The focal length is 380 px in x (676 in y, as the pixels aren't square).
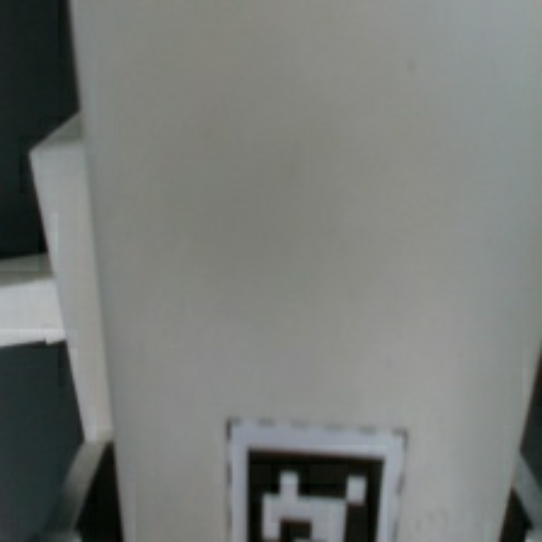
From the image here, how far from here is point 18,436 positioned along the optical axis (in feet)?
0.856

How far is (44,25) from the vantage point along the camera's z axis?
21.2 cm

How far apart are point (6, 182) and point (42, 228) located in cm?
2.5

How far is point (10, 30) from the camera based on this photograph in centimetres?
21.2

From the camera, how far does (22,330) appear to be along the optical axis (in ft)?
0.700

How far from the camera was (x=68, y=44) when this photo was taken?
214 mm

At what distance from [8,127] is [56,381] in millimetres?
94

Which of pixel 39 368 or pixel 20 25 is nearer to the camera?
pixel 20 25

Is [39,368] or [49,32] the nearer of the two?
[49,32]

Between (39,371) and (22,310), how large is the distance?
0.050m

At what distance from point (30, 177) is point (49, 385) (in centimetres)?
7.9

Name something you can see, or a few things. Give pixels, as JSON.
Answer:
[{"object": "white panel", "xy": [303, 218]}]

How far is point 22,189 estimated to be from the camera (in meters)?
0.230

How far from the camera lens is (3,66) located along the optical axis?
21.6 centimetres

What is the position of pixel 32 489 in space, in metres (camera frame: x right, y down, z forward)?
(-0.170, 0.088, 0.269)

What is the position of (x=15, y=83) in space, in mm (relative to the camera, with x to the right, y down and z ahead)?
(-148, -59, 218)

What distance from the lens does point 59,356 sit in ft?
0.817
